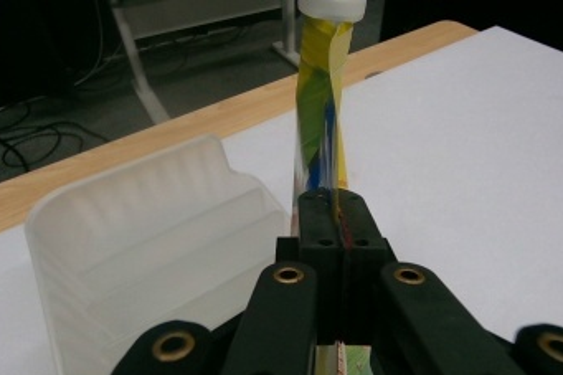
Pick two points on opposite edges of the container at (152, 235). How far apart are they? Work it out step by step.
Real span ≈ 16.5 cm
Opposite edges: (44, 310), (262, 186)
Apparent span = sqrt((262 - 44)^2 + (310 - 186)^2) = 251 px
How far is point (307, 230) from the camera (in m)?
0.089
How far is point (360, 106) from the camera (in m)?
0.426
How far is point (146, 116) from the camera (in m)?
1.561
